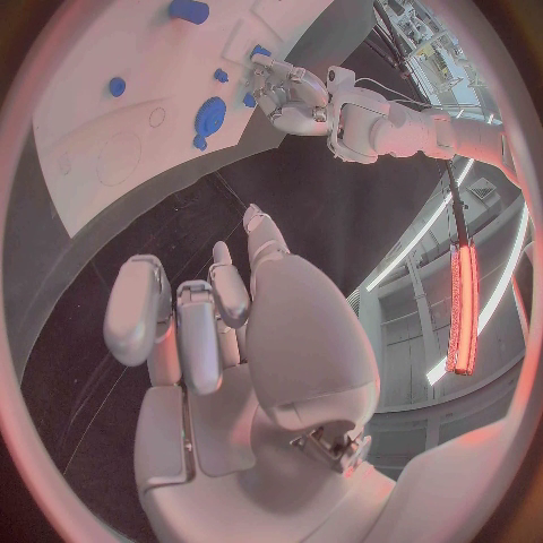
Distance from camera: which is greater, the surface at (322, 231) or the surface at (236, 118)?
the surface at (322, 231)
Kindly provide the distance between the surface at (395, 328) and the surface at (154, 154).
338.5 cm
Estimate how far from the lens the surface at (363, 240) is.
104.0 cm
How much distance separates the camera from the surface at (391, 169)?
75.9 cm
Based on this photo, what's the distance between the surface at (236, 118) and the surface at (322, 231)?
92.3 cm
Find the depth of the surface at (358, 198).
90.7 cm
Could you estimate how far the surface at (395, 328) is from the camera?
215.5 cm
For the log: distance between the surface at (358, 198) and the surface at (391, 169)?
32.5 cm
